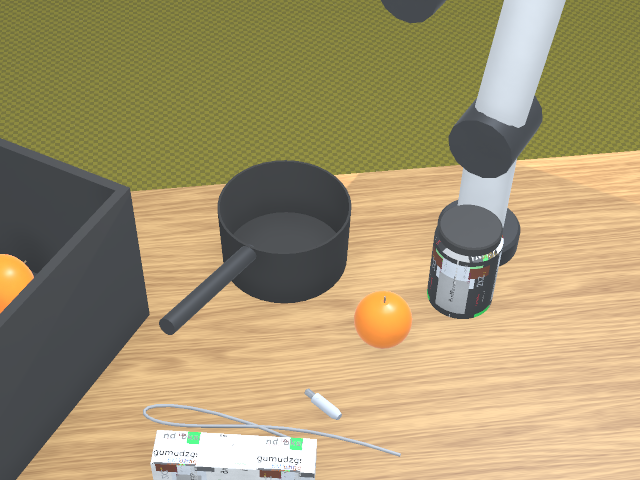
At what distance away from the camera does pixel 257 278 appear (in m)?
1.338

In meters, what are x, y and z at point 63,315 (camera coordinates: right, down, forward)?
(-0.277, 0.081, 1.153)

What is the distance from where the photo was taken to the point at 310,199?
144.7cm

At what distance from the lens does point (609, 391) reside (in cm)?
127.6

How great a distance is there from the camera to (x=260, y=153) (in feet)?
9.289

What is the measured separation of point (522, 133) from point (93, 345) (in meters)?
0.562

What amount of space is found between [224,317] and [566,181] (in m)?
0.540

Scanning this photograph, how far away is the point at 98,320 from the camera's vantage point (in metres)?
1.229

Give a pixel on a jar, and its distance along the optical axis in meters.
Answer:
(465, 261), 1.267 meters

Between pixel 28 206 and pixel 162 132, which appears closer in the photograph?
pixel 28 206

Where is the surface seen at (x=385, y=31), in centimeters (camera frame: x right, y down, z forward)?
(19.8, -62.9, 322.3)

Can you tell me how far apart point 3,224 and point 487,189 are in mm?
610

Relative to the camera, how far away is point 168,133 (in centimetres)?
288.2

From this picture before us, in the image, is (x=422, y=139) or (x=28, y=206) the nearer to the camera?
(x=28, y=206)

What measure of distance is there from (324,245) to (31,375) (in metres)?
0.382

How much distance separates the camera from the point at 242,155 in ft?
9.268

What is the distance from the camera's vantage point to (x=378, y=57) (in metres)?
3.132

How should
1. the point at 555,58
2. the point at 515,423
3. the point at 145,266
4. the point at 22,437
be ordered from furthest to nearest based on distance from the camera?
the point at 555,58 > the point at 145,266 > the point at 515,423 > the point at 22,437
